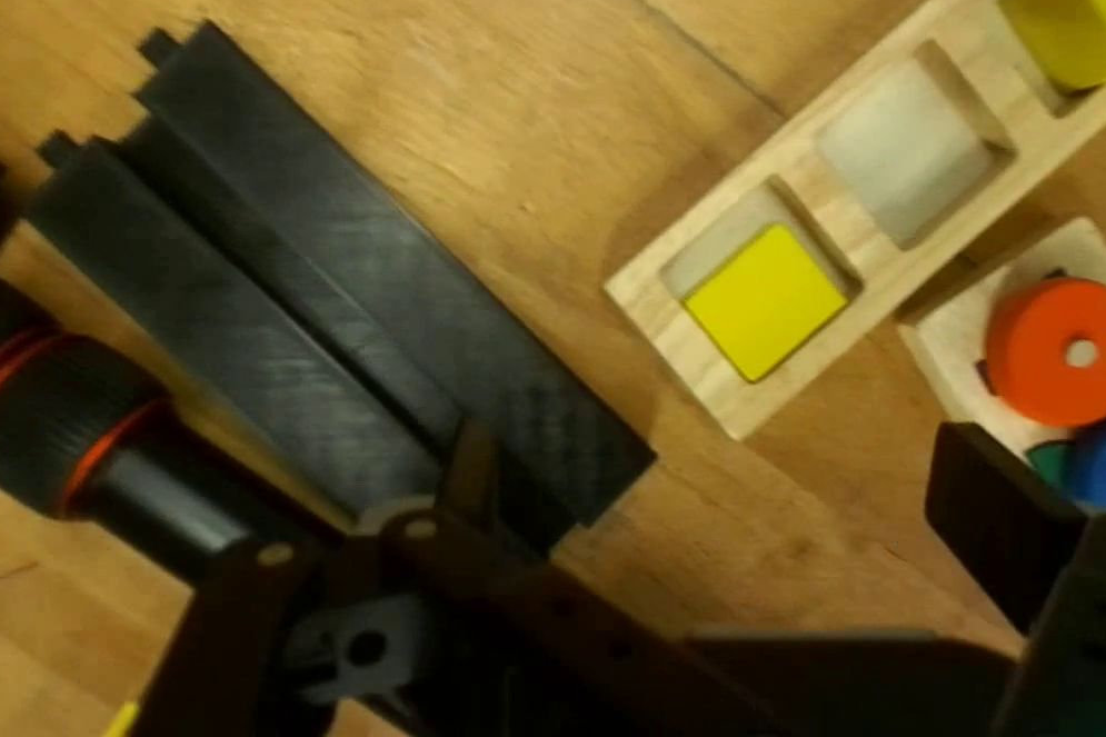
Is the width of the yellow block at <765, 301> under 80 mm?
yep
With the yellow block at <765, 301> as the fixed target, is the narrow wooden board at <953, 38> moved down or up in the image?
down
If the robot picked up the orange disc at <1062, 338> and carried it over to the narrow wooden board at <953, 38>, would it move up or down in the image?
up
left or right: which way must the orange disc at <1062, 338> shift to be centred horizontally in the frame?
left
Find the yellow block at <765, 301> in the image. Is the orange disc at <1062, 338> to the right or left of it?
right
Horizontally in the photo, is the path from the yellow block at <765, 301> to the narrow wooden board at <953, 38> to the right or to the left?
right
